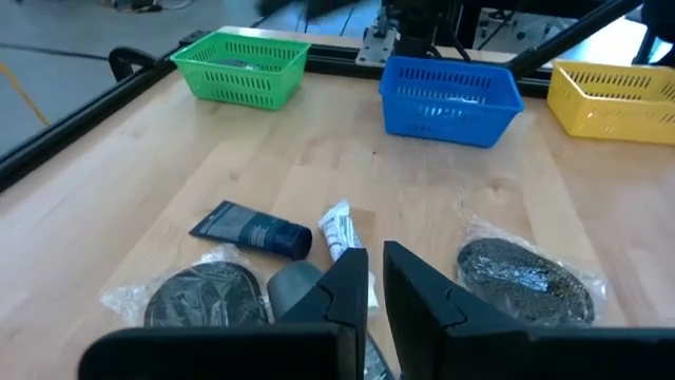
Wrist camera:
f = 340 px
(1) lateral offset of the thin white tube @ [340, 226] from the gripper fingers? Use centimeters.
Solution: Left: 1.1 centimeters
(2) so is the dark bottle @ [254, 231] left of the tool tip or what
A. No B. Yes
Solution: B
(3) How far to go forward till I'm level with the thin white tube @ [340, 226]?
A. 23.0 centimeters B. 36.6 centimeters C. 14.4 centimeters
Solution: C
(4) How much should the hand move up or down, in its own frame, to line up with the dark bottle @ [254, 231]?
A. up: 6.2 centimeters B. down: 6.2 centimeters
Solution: B
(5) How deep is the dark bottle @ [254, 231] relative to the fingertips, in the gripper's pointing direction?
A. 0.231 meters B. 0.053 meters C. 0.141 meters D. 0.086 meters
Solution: C
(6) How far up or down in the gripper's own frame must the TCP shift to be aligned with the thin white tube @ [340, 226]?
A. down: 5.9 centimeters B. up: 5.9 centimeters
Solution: A
